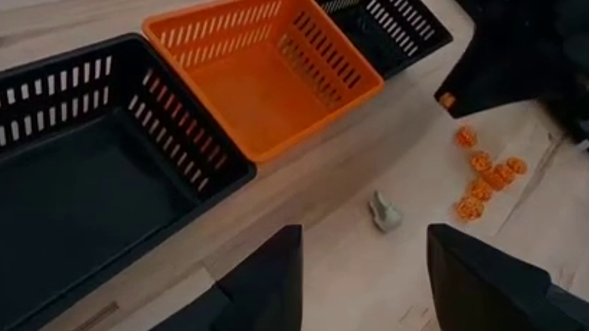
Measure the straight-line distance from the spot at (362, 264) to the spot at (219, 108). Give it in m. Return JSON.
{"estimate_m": 0.157}
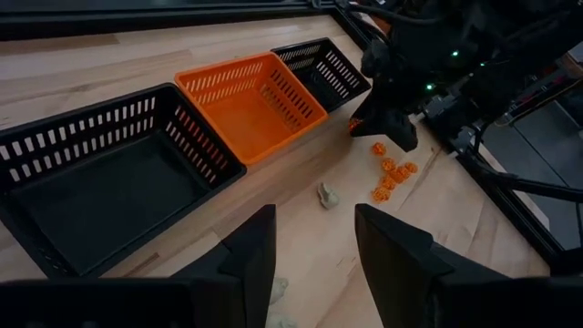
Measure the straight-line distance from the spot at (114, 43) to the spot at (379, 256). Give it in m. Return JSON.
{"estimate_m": 0.375}
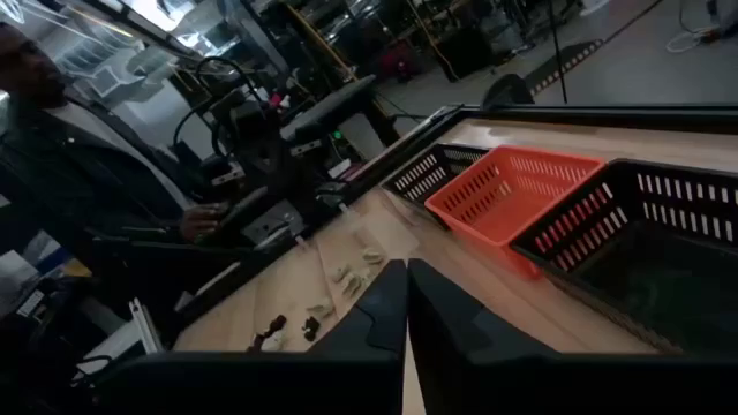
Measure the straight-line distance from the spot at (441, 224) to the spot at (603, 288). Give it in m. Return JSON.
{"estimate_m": 0.208}
